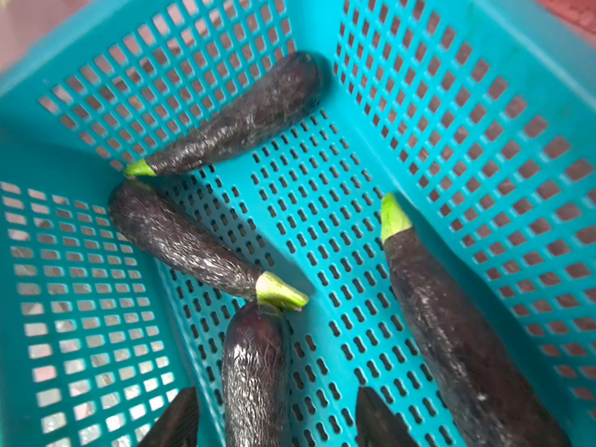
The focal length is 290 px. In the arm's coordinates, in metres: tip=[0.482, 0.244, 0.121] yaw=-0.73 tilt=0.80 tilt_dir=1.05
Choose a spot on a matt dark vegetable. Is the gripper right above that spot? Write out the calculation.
Matt dark vegetable: at (256, 345)
Where the gripper would land: (309, 375)
Error right in the image ~ -0.028 m
Error up in the image ~ 0.018 m
Image right, in the arm's axes = (cos(yaw), sin(yaw)) = (cos(-0.73), sin(-0.73)) = (0.745, -0.667)
Image up, in the arm's axes = (-sin(yaw), cos(yaw)) = (0.667, 0.745)
Move = error right * image right + error up * image up = -0.028 * (0.745, -0.667) + 0.018 * (0.667, 0.745) = (-0.009, 0.032) m
New position = tip + move = (0.482, 0.244) + (-0.009, 0.032) = (0.473, 0.276) m
Length of the move = sqrt((-0.009)**2 + 0.032**2) = 0.033 m
Lined up (within 0.02 m)? 0.033 >= 0.02, so no
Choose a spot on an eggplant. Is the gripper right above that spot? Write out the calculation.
Eggplant: at (517, 442)
Where the gripper would land: (309, 375)
Error right in the image ~ 0.095 m
Error up in the image ~ -0.019 m
Image right, in the arm's axes = (cos(yaw), sin(yaw)) = (cos(-0.73), sin(-0.73)) = (0.745, -0.667)
Image up, in the arm's axes = (-sin(yaw), cos(yaw)) = (0.667, 0.745)
Move = error right * image right + error up * image up = 0.095 * (0.745, -0.667) + (-0.019) * (0.667, 0.745) = (0.058, -0.078) m
New position = tip + move = (0.482, 0.244) + (0.058, -0.078) = (0.540, 0.166) m
Length of the move = sqrt(0.058**2 + (-0.078)**2) = 0.097 m
Lined up (within 0.02 m)? 0.097 >= 0.02, so no
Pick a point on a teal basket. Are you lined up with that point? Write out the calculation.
Teal basket: at (475, 114)
Where the gripper would land: (309, 375)
Error right in the image ~ 0.089 m
Error up in the image ~ 0.115 m
Image right, in the arm's axes = (cos(yaw), sin(yaw)) = (cos(-0.73), sin(-0.73)) = (0.745, -0.667)
Image up, in the arm's axes = (-sin(yaw), cos(yaw)) = (0.667, 0.745)
Move = error right * image right + error up * image up = 0.089 * (0.745, -0.667) + 0.115 * (0.667, 0.745) = (0.143, 0.026) m
New position = tip + move = (0.482, 0.244) + (0.143, 0.026) = (0.625, 0.270) m
Length of the move = sqrt(0.143**2 + 0.026**2) = 0.145 m
Lined up (within 0.02 m)? 0.145 >= 0.02, so no
